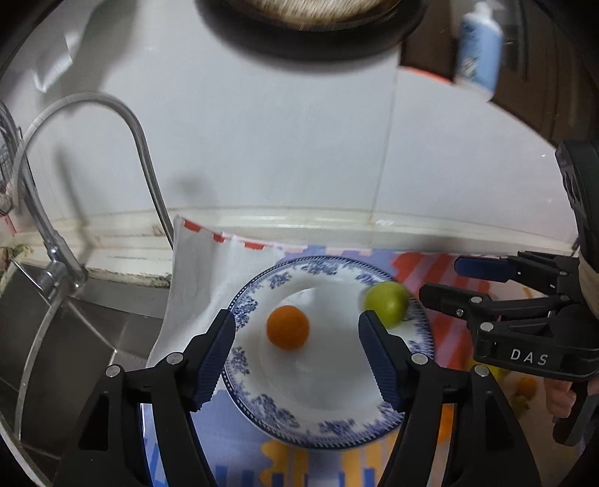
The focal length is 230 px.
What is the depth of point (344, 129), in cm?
21.6
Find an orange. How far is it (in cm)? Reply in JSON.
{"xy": [287, 327], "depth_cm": 19.3}
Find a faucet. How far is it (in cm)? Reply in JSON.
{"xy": [135, 128], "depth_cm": 12.3}
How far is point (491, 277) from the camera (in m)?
0.14
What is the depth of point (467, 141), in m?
0.20
